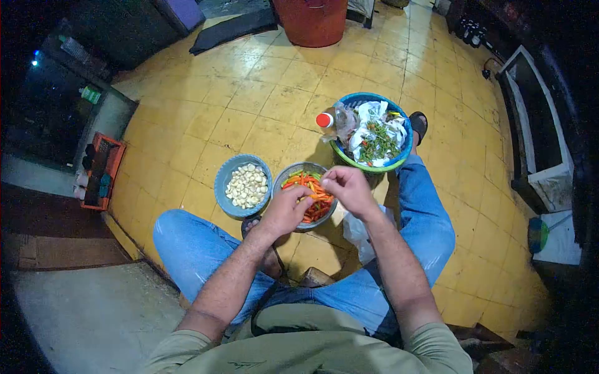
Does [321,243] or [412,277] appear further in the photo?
[321,243]

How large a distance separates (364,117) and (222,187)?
58.3cm

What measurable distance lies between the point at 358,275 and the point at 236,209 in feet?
1.630

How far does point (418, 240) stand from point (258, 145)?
2.387ft

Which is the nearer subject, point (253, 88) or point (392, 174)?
point (392, 174)

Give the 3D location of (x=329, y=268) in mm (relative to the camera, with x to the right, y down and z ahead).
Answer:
(140, 283, 715)

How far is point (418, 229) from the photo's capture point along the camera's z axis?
1.331ft

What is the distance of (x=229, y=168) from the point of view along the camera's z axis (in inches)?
28.96

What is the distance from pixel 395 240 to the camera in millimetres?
330

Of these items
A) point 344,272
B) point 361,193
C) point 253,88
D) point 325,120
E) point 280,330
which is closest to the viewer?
point 280,330

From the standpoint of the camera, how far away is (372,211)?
1.118 feet

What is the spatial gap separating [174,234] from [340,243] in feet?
1.928

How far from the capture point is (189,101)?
937 millimetres

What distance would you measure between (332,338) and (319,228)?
538mm

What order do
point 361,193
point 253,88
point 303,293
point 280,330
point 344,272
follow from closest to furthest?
1. point 280,330
2. point 361,193
3. point 303,293
4. point 344,272
5. point 253,88

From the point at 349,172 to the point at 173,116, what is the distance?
1.146 metres

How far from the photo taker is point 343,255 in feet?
2.355

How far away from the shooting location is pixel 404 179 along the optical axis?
0.556 meters

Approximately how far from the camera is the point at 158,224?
1.126ft

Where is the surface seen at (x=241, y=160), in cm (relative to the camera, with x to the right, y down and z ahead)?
(-20.9, -14.7, 73.0)

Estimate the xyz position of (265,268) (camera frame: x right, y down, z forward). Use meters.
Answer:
(-0.094, 0.233, 0.592)

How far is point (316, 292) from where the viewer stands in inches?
17.18
